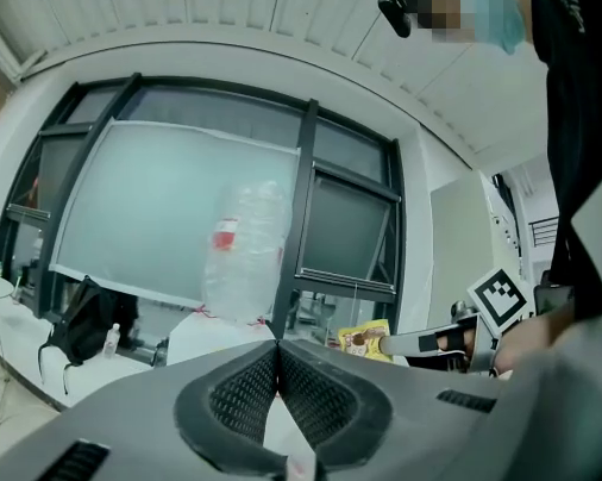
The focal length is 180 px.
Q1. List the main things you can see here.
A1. Window, pale sheet, plastic-wrapped bundle, black backpack, clear bottle, yellow package, square marker, gripper, person

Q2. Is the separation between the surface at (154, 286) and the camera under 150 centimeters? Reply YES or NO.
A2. YES.

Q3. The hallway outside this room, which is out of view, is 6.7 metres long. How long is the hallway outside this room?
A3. The hallway is 6.7 metres long.

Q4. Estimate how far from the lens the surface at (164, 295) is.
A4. About 88.5 centimeters.

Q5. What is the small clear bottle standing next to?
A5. The small clear bottle is next to the black backpack.

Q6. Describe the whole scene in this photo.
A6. A wide, distorted view from a gripper shows an indoor room with a large dark-framed window, partly covered by a pale sheet. A bundle wrapped in clear plastic stands in front of the window, with a black backpack off to the left. On the right, a person in dark clothing is near another device that carries a black and white square marker.

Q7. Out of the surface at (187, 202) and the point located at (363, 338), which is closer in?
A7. The point located at (363, 338).

